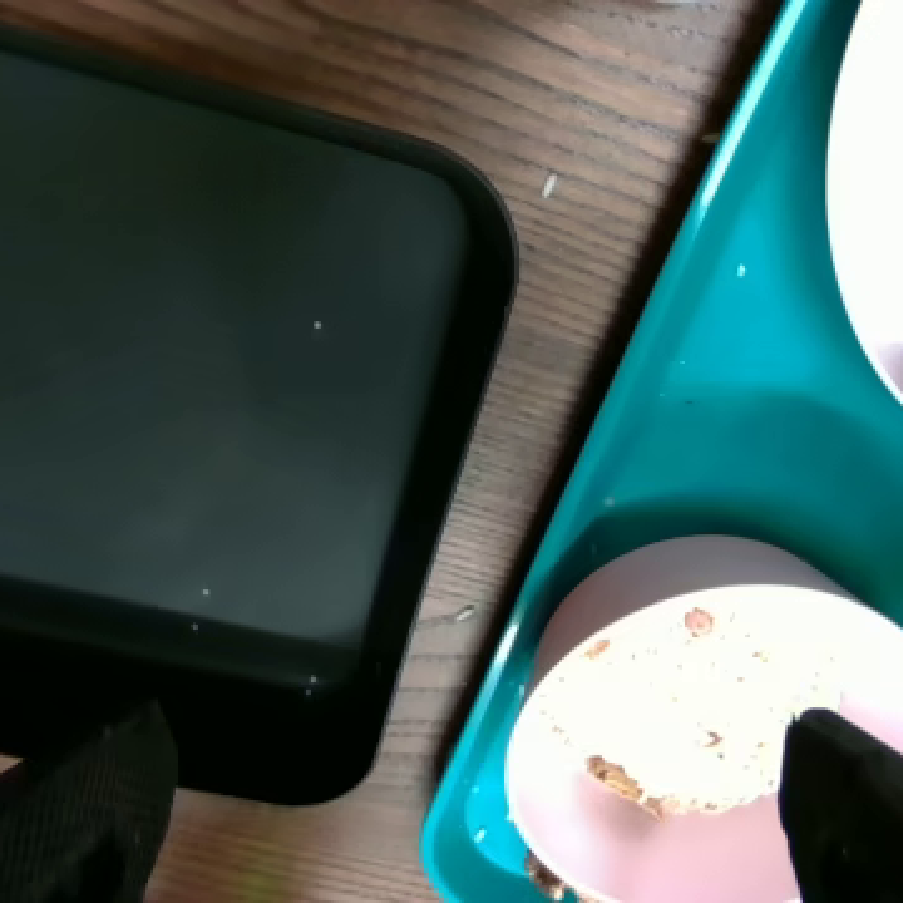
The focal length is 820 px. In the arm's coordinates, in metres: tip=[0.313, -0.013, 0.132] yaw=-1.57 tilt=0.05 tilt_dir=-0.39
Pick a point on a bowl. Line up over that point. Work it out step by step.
Bowl: at (633, 856)
Going straight down, the gripper lands at: (469, 392)
Offset right in the picture: about 0.052 m
Offset up in the picture: about -0.144 m
Picture right, in the arm's axes = (cos(yaw), sin(yaw)) = (cos(-1.57), sin(-1.57)) = (0.001, -1.000)
Picture up, in the arm's axes = (-sin(yaw), cos(yaw)) = (1.000, 0.001)
Move = offset right * picture right + offset up * picture up = 0.052 * (0.001, -1.000) + (-0.144) * (1.000, 0.001) = (-0.144, -0.052) m
Goal = tip + move = (0.313, -0.013) + (-0.144, -0.052) = (0.169, -0.065) m
Distance to move = sqrt((-0.144)^2 + (-0.052)^2) = 0.153 m
Lined up before the move (within 0.02 m)? 0.153 >= 0.02, so no
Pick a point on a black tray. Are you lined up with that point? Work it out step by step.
Black tray: at (96, 297)
Going straight down, the gripper lands at: (469, 392)
Offset right in the picture: about -0.097 m
Offset up in the picture: about 0.021 m
Picture right, in the arm's axes = (cos(yaw), sin(yaw)) = (cos(-1.57), sin(-1.57)) = (0.001, -1.000)
Picture up, in the arm's axes = (-sin(yaw), cos(yaw)) = (1.000, 0.001)
Move = offset right * picture right + offset up * picture up = -0.097 * (0.001, -1.000) + 0.021 * (1.000, 0.001) = (0.021, 0.097) m
Goal = tip + move = (0.313, -0.013) + (0.021, 0.097) = (0.334, 0.084) m
Distance to move = sqrt(0.021^2 + 0.097^2) = 0.099 m
Lined up (within 0.02 m)? 0.099 >= 0.02, so no
